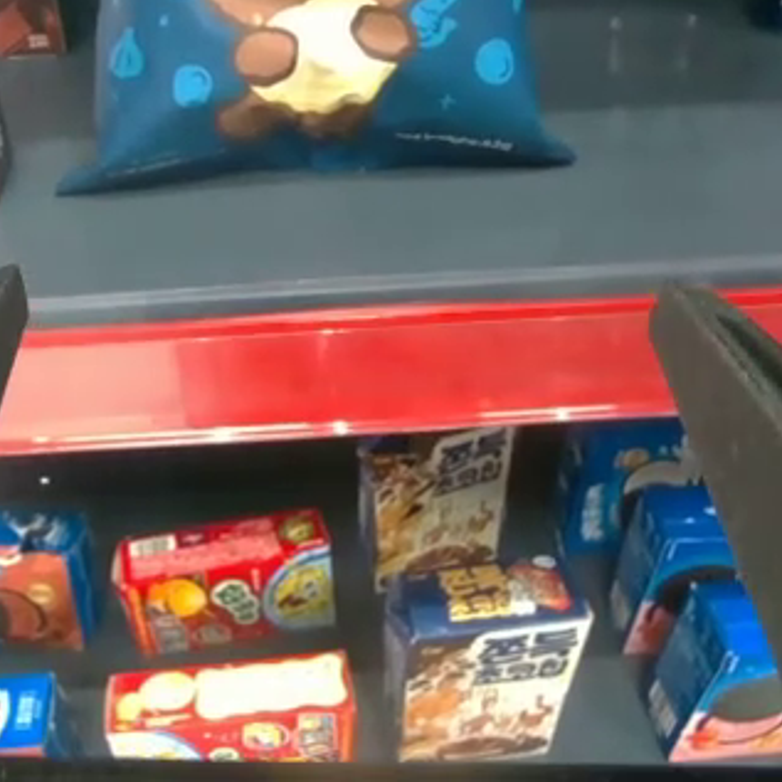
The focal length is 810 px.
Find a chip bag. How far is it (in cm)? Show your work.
Position in the image: (324, 30)
Edge pixels: (96, 43), (522, 18)
Size in pixels = sqrt((522 - 96)**2 + (43 - 18)**2) = 427 px
Physical size ~ 16.0 cm
Depth = focal length * physical size / size in pixels = 810 * 16.0 / 427 = 30.4 cm
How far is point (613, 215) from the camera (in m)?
0.298
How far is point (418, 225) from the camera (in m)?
0.298
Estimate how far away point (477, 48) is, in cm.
28.8
